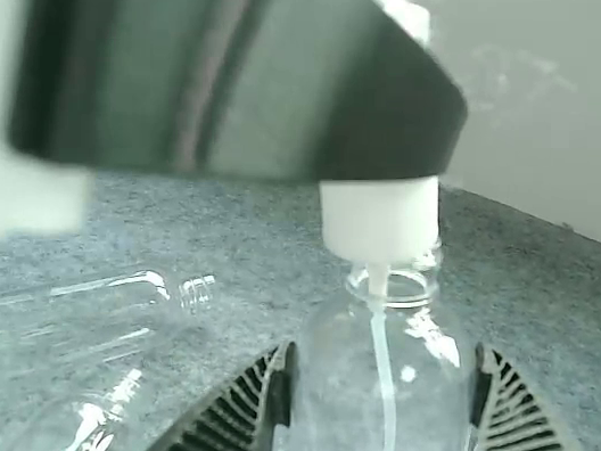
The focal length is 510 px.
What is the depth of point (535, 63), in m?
0.385
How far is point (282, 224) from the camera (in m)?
0.361
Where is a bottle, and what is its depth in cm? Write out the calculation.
Pixel: (379, 413)
Edge pixels: (298, 349), (471, 364)
Size in pixels = sqrt((471 - 298)**2 + (364 - 349)**2) = 174 px
Real size ~ 4.0 cm
Depth = focal length * real size / size in pixels = 510 * 4.0 / 174 = 11.7 cm
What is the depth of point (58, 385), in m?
0.228
